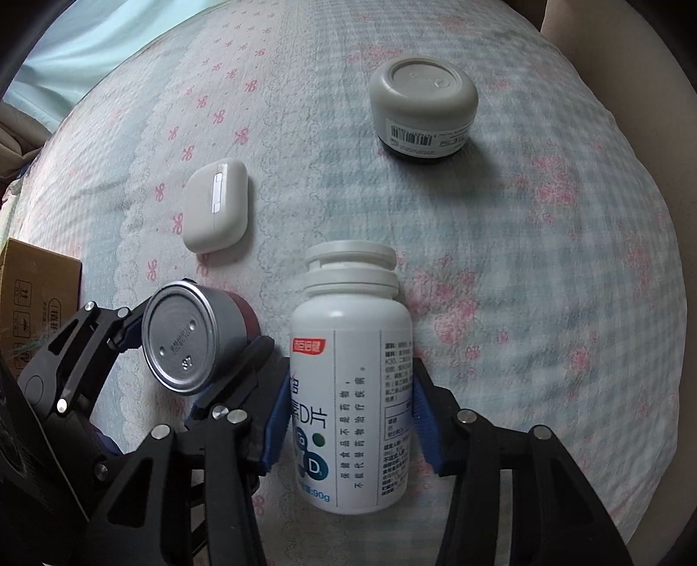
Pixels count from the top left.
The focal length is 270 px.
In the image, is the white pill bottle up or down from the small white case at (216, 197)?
down
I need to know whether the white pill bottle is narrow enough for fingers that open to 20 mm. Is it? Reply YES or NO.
NO
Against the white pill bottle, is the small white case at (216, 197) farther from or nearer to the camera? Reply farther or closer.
farther
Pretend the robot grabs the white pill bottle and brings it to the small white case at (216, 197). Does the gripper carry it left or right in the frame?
left
